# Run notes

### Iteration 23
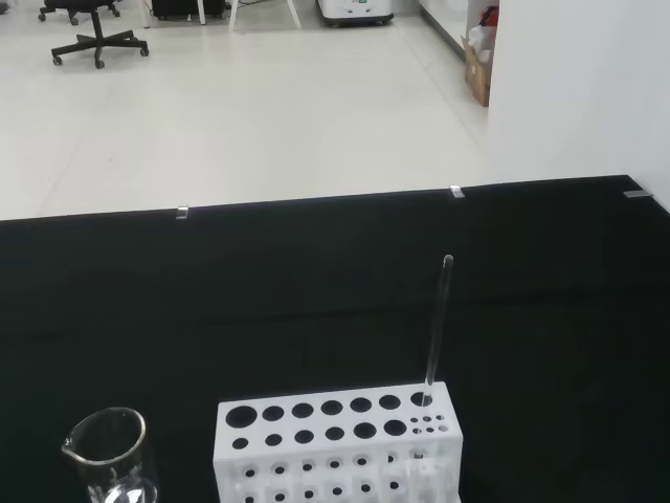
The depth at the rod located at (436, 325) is 59.5cm.
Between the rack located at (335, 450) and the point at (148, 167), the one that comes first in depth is the rack located at (335, 450).

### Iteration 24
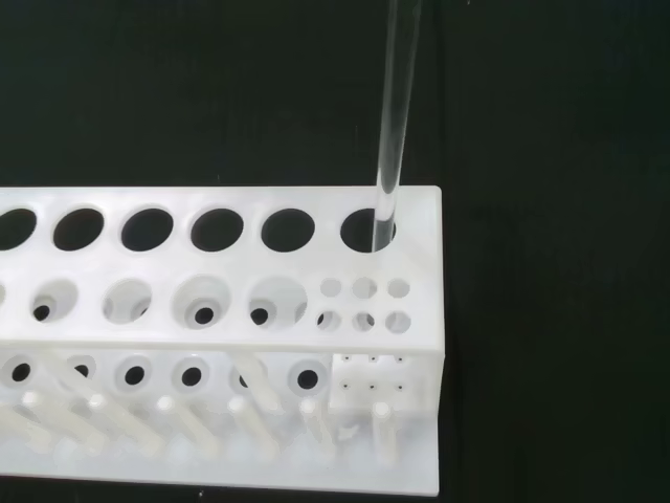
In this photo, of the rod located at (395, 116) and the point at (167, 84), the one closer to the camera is the rod located at (395, 116).
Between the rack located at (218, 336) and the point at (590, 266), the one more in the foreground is the rack located at (218, 336).
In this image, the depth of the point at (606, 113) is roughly 37.7cm.
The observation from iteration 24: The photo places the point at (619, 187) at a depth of 35.0cm.
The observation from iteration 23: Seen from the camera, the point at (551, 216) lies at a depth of 109.6cm.

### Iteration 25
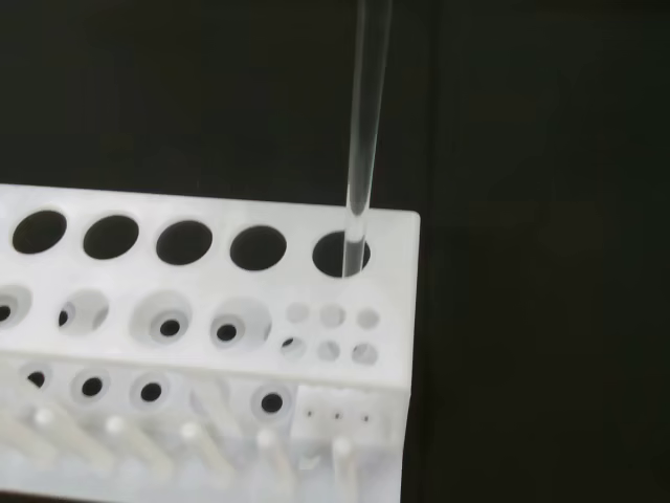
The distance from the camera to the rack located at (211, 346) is 21.8cm.
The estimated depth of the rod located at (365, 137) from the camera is 38.0cm.
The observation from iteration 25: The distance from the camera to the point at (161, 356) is 21.7cm.
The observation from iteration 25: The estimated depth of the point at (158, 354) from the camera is 21.8cm.
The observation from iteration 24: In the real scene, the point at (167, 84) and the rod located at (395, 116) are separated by 26.8cm, point to point.
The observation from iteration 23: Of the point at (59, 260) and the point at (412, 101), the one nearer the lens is the point at (59, 260).
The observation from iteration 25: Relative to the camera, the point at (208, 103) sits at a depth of 39.9cm.
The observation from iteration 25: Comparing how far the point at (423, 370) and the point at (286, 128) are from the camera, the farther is the point at (286, 128).
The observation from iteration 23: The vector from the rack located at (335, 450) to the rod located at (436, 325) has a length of 14.7cm.
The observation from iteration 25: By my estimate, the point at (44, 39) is 43.4cm from the camera.
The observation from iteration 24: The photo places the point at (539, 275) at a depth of 32.7cm.
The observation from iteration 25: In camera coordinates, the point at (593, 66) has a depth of 40.3cm.
